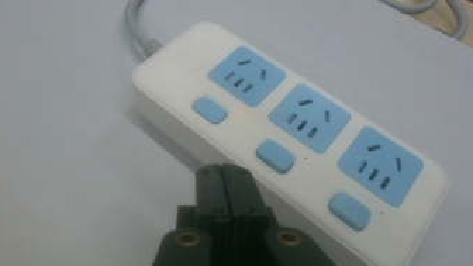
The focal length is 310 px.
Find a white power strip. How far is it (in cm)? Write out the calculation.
Pixel: (352, 187)
Edge pixels: (151, 58), (420, 237)
Span in the image = sqrt((420 - 151)**2 + (237 - 58)**2) = 323 px
Actual span ~ 16.2 cm
Depth = focal length * actual span / span in the image = 310 * 16.2 / 323 = 15.5 cm
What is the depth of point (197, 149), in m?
0.168
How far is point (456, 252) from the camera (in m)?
0.164
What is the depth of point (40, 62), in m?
0.208
